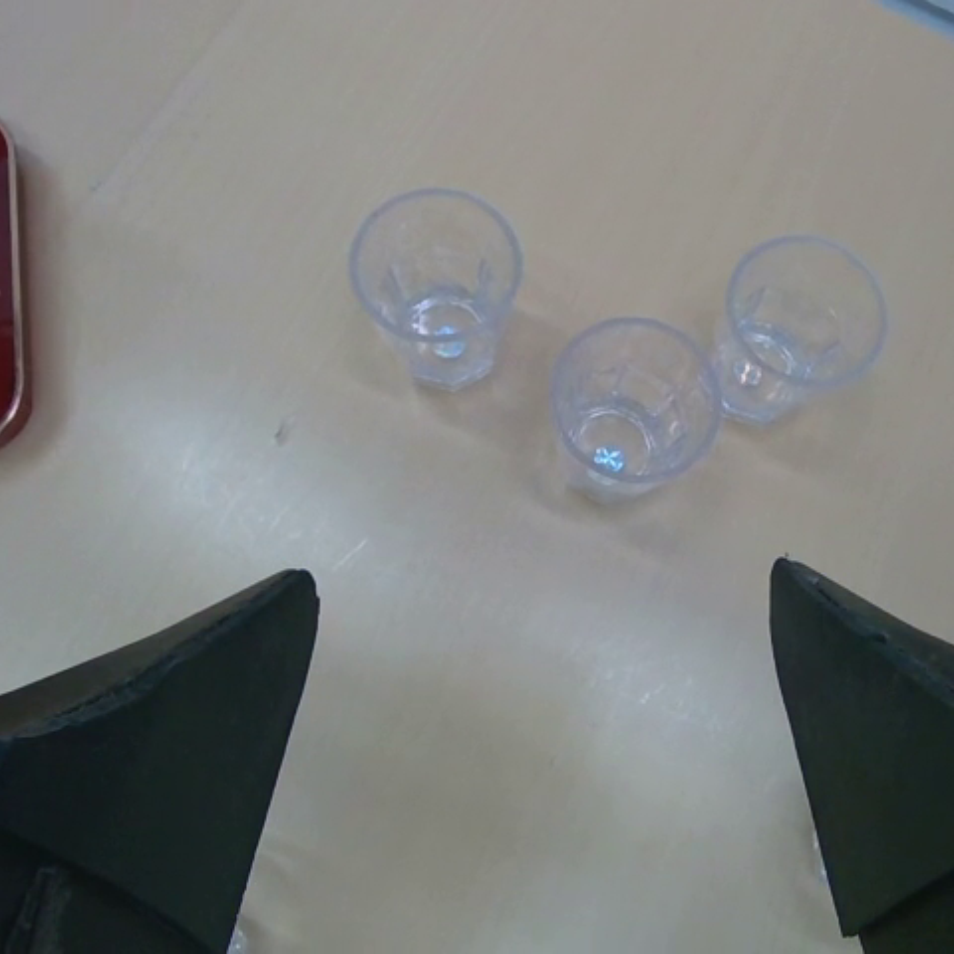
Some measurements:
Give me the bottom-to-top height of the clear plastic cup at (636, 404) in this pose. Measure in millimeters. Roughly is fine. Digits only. 59
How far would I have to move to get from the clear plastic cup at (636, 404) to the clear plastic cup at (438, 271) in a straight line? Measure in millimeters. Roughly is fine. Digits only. 104
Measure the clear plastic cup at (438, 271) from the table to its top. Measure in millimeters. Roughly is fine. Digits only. 64
